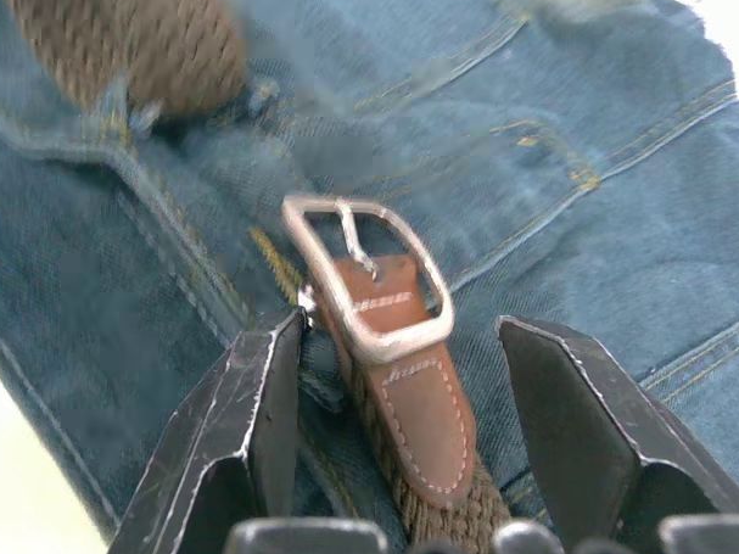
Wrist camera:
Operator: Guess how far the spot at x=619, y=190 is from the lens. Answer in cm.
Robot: Seen from the camera, the spot at x=619, y=190 lies at a depth of 18.6cm.
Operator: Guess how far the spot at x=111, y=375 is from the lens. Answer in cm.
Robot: Seen from the camera, the spot at x=111, y=375 lies at a depth of 9.8cm.
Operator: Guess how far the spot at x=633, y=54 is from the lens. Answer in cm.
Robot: Seen from the camera, the spot at x=633, y=54 lies at a depth of 23.2cm.
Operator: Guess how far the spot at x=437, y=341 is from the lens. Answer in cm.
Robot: Seen from the camera, the spot at x=437, y=341 lies at a depth of 11.0cm.
